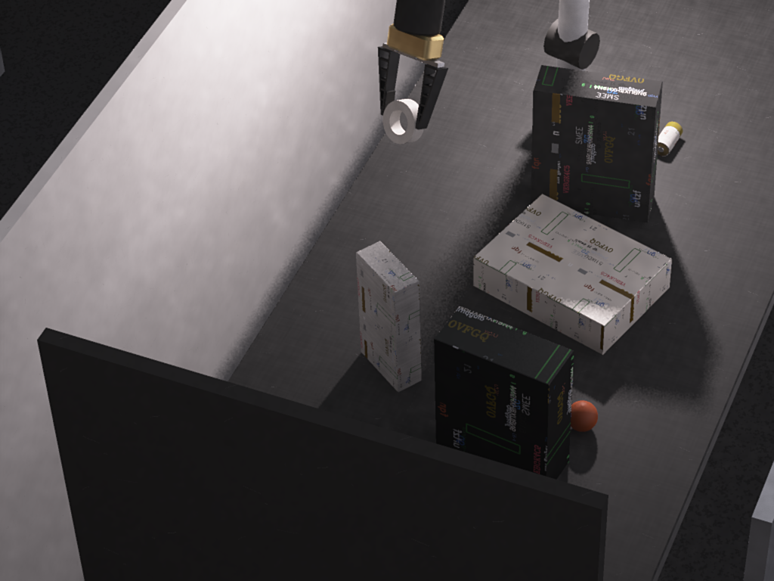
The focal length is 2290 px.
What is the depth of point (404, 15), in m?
2.884
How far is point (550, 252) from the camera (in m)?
3.084
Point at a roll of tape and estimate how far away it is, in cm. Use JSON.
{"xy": [394, 121], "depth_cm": 296.7}
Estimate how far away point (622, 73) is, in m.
3.431
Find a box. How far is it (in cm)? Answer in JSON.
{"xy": [503, 393], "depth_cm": 276.8}
